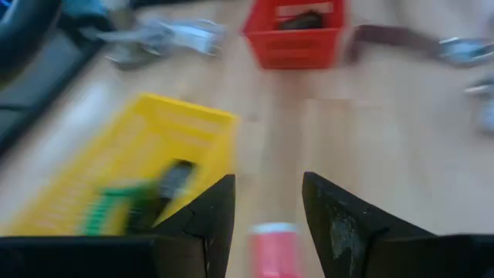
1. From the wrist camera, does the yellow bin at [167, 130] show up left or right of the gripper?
left
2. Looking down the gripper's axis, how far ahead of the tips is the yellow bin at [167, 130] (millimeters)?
139
